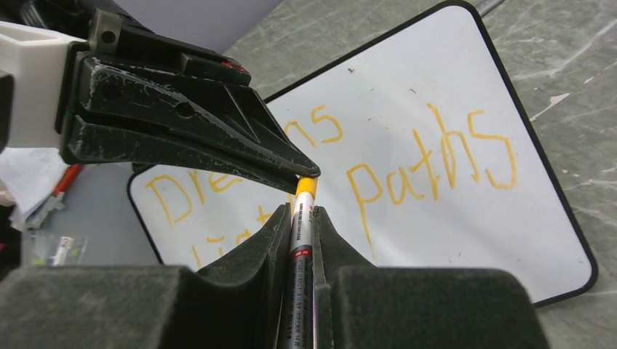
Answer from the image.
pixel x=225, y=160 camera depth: 17.7 centimetres.
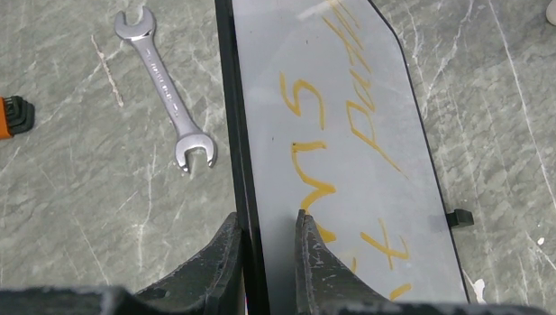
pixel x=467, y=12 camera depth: 45.8 centimetres.
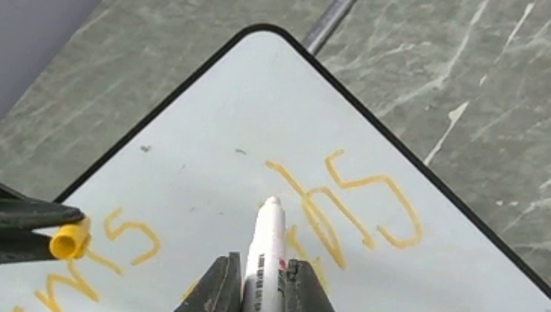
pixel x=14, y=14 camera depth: 80.7 centimetres.
